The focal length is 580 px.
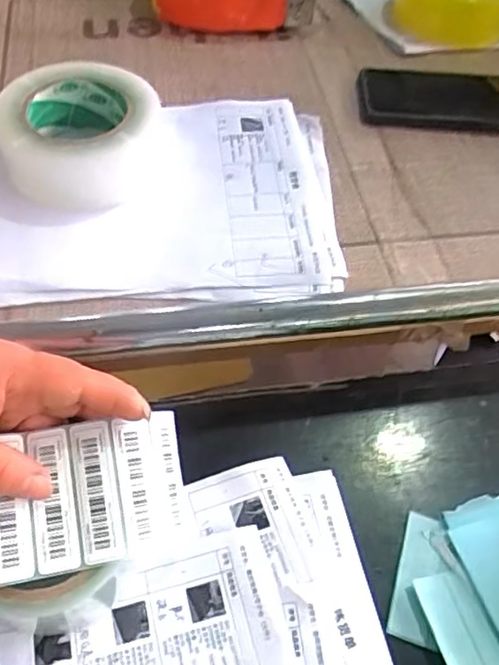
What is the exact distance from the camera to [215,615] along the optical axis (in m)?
0.32

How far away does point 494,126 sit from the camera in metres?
0.52

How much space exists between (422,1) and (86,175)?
1.299 feet

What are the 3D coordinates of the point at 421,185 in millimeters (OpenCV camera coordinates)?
(138, -118, 479)

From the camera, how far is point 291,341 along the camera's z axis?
0.41 metres

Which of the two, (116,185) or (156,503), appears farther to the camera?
(116,185)

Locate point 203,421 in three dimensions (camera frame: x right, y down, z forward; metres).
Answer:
(-0.032, 0.061, 0.396)

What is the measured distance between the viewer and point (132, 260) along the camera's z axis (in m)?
0.42

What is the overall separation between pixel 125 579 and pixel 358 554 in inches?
5.35

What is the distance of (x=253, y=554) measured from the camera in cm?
33.4

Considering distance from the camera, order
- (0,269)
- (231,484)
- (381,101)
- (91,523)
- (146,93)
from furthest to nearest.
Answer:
(381,101)
(146,93)
(0,269)
(231,484)
(91,523)

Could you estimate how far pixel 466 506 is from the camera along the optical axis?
0.36 m

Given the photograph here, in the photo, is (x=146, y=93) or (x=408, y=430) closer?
(x=408, y=430)

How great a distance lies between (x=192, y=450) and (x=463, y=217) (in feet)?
0.90

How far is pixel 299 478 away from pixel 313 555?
4.9 cm

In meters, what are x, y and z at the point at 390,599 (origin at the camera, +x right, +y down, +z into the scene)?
(0.080, 0.151, 0.331)

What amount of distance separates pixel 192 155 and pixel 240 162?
0.132 ft

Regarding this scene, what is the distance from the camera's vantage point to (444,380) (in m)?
0.42

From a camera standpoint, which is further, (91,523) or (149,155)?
(149,155)

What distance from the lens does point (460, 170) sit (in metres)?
0.49

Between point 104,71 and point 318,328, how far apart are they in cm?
28.1

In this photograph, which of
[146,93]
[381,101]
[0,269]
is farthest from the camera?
[381,101]

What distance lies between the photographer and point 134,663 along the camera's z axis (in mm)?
299
